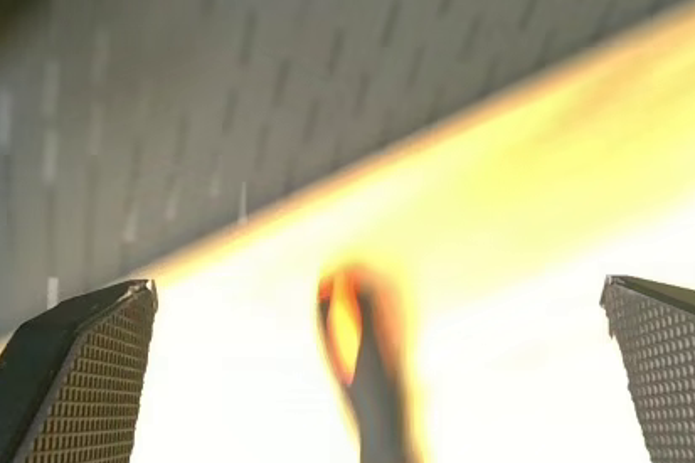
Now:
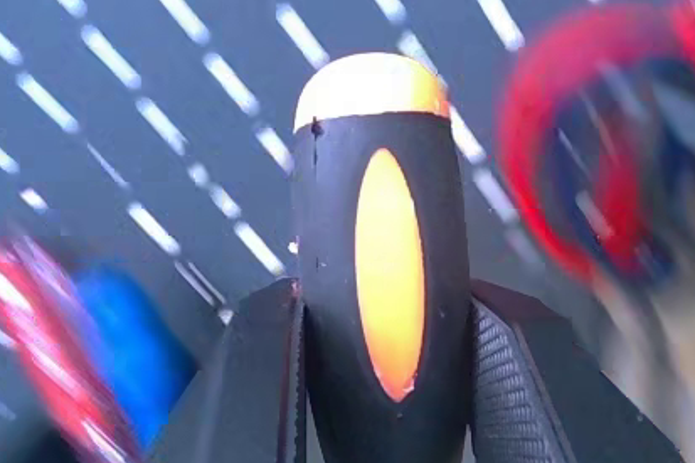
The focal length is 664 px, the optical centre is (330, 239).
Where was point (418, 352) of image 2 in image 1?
moved
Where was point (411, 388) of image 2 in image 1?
moved
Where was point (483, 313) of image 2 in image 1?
on the gripper
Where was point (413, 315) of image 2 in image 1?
moved
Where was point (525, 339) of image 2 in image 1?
on the gripper
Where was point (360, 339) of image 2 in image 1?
moved
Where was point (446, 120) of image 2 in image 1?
moved
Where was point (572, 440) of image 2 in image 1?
on the gripper
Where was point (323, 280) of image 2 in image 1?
moved
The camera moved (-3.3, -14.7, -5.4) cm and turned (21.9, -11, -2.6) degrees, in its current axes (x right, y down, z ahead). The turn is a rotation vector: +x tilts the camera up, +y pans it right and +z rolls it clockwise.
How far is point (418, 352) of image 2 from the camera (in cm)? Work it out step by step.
Match in image 1: it moved, so can't triangulate
Depth: about 8.2 cm
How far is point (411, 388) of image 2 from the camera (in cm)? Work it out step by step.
Match in image 1: it moved, so can't triangulate
Depth: about 8.2 cm
